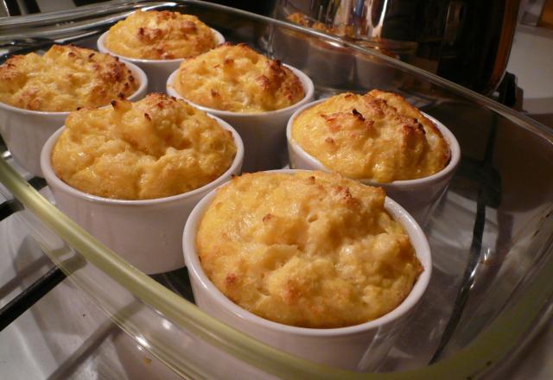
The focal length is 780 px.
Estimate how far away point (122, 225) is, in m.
0.332
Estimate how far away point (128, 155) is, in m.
0.345
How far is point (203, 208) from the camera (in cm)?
32.3
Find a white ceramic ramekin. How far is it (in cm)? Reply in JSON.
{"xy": [312, 339], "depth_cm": 26.7}
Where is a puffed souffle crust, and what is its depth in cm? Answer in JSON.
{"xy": [307, 249], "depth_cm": 29.8}
